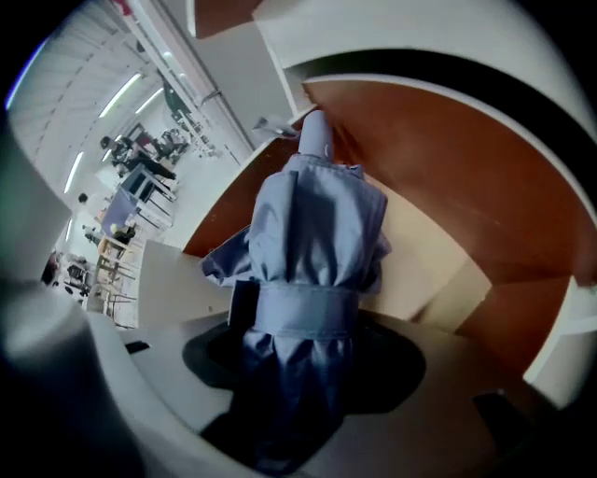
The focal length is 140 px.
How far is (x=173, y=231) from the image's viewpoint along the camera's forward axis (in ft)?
4.374

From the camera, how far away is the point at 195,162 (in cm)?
232.5

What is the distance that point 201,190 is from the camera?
5.022ft

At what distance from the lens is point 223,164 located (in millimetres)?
1661

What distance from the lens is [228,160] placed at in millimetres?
1682

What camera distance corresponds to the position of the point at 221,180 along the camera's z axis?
144.4 cm

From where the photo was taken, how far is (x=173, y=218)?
148.4 cm

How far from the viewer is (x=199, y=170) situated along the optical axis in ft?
6.470

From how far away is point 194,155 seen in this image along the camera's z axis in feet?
8.992
